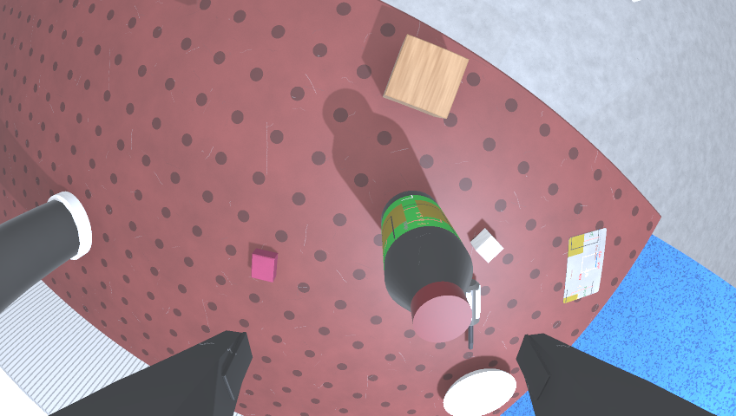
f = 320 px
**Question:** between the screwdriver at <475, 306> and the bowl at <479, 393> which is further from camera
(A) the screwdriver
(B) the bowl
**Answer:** (B) the bowl

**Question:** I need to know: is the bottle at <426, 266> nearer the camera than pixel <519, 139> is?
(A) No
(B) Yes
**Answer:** (B) Yes

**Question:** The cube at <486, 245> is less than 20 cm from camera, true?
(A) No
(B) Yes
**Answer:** (A) No

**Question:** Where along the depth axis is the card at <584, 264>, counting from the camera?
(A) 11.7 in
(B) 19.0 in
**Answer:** (A) 11.7 in

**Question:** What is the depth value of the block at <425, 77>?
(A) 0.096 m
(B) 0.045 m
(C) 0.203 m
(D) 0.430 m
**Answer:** (C) 0.203 m

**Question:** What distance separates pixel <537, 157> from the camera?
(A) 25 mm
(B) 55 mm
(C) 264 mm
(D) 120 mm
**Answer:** (C) 264 mm

